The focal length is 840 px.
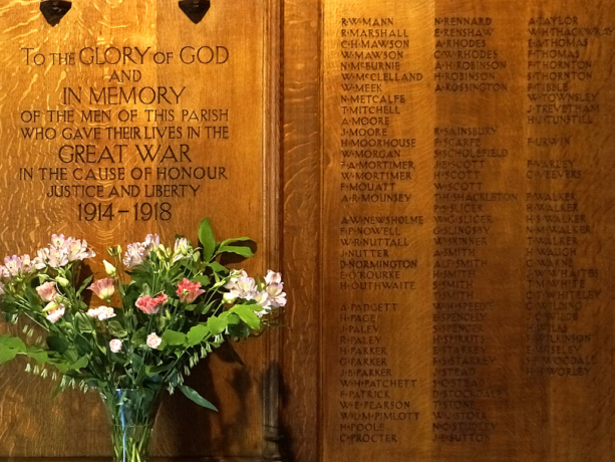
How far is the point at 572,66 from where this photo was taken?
8.99ft

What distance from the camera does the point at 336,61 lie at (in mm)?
2735

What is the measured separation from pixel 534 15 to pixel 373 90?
1.92 ft

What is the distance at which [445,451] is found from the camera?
2.69 m

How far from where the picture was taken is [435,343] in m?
2.71

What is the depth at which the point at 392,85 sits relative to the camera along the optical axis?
2.73 metres

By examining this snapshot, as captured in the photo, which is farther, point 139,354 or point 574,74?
point 574,74

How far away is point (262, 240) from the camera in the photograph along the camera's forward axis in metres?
2.71

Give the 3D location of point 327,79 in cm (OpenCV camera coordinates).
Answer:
(7, -49, 273)

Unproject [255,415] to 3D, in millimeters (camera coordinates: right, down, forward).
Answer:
(-168, 592, 2689)

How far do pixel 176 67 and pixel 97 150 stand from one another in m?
0.37

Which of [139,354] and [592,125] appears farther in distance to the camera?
[592,125]

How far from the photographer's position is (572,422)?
269cm

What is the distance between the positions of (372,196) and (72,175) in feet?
3.20

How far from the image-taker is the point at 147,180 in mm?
2717

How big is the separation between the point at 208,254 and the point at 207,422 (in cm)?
55

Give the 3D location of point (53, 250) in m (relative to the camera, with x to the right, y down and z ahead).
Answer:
(-0.74, 0.06, 2.46)

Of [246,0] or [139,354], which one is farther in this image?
[246,0]

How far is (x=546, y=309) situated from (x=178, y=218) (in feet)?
4.05

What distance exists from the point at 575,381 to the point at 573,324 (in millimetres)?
182

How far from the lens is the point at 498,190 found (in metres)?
2.72
